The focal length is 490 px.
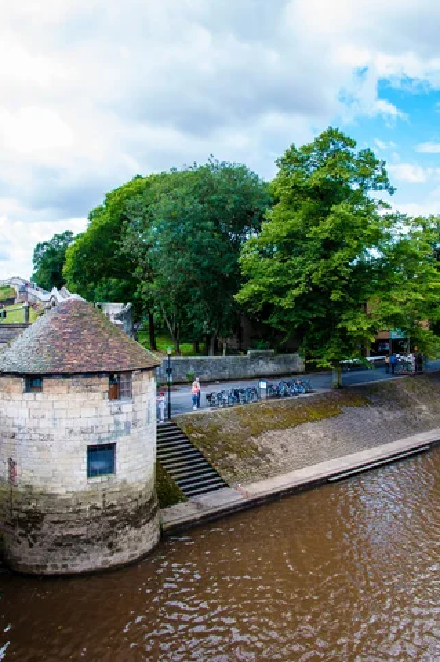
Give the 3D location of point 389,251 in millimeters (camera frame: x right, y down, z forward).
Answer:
(8897, -4175, 25384)

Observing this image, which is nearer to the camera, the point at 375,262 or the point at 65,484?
the point at 65,484

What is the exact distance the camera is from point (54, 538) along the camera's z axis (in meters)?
12.6

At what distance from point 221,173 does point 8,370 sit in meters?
21.1

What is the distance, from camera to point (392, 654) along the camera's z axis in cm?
1012

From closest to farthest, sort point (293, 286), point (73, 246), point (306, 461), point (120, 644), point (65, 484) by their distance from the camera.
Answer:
point (120, 644) < point (65, 484) < point (306, 461) < point (293, 286) < point (73, 246)

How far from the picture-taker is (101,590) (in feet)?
39.8

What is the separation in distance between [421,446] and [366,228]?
10.9 metres

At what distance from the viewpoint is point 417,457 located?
2252 centimetres

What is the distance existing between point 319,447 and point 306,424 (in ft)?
4.38

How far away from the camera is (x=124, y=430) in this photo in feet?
43.9

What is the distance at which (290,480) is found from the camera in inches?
730

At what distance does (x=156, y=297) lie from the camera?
31881mm

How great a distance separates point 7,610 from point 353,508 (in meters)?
10.8

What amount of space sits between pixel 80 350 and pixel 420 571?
34.8ft

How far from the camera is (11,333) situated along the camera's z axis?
25.2m

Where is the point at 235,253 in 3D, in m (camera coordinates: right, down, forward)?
(0.94, -4.78, 29.94)

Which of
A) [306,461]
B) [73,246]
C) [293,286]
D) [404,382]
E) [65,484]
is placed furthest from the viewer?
[73,246]

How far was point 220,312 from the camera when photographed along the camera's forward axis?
3216cm

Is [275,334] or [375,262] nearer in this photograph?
[375,262]

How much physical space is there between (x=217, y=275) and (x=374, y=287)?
30.9ft

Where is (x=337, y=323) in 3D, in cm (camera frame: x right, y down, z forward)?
(613, -42, 2555)
